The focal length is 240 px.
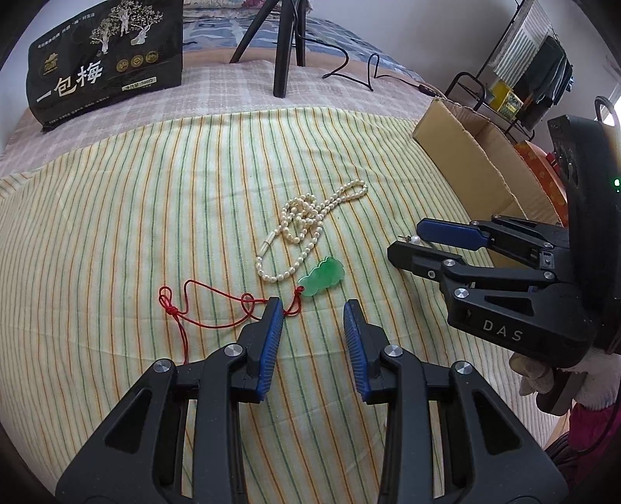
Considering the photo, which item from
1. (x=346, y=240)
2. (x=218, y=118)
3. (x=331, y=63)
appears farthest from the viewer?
(x=331, y=63)

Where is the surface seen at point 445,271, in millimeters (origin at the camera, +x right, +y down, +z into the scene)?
(70, 14, 111)

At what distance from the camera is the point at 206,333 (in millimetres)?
110

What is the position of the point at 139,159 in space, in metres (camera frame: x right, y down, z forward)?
(-0.138, -0.068, 0.147)

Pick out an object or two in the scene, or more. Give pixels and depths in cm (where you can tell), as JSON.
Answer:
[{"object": "tangled pearl necklace", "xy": [311, 221]}, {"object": "red cord", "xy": [202, 306]}, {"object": "green jade pendant", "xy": [322, 276], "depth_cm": 14.1}, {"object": "earring", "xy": [416, 240]}]

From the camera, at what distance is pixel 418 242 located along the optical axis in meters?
0.17

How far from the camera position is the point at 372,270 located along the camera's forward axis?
0.15m

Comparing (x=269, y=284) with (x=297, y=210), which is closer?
(x=269, y=284)

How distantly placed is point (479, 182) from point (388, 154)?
99mm

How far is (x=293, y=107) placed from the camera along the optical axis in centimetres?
22.9

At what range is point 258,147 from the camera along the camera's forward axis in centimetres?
18.2

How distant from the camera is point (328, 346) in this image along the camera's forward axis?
0.403ft

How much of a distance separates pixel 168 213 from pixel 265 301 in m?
0.09

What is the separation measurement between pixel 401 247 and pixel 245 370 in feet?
0.40

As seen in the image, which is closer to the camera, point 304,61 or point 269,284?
point 269,284

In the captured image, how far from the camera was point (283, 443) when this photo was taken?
0.09 meters

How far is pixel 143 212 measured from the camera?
130mm

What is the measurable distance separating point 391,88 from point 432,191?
10.79 inches
